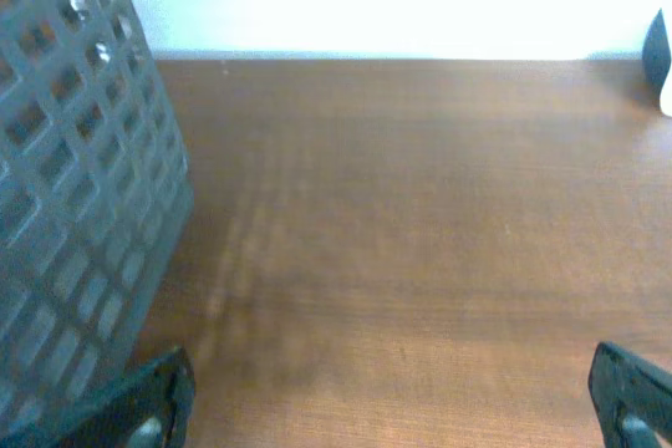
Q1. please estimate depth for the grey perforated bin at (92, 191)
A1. Roughly 23.2 cm.

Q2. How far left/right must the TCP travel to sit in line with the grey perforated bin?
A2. 17.5 cm left.

